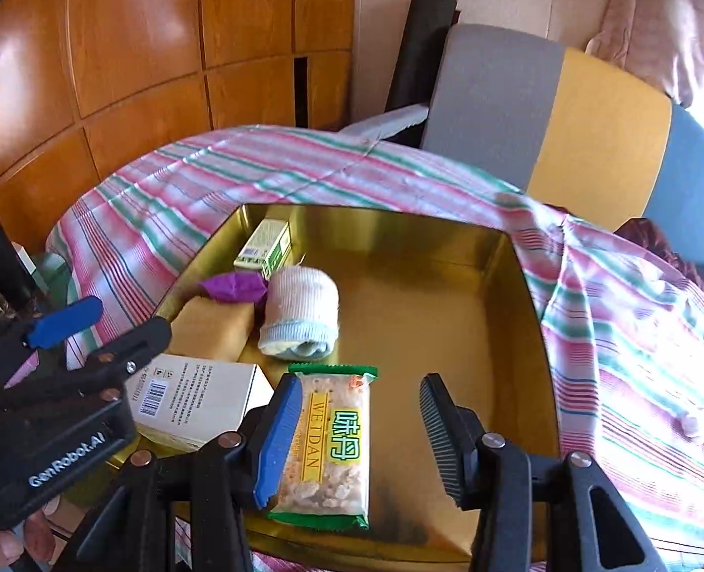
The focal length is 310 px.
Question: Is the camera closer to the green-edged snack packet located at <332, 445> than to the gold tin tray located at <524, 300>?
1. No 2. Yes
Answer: 2

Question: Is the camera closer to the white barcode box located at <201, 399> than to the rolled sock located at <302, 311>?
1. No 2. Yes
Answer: 2

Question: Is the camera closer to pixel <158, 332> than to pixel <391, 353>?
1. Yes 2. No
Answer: 1

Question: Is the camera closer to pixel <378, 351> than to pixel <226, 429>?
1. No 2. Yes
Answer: 1

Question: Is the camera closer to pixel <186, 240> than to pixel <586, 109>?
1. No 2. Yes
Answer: 2

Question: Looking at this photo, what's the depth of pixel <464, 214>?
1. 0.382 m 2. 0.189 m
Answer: 1

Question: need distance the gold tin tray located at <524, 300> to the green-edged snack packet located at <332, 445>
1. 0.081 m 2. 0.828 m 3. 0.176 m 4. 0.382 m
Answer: 3

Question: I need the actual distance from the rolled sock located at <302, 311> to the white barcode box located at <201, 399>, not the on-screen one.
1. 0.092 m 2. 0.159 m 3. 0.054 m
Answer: 1

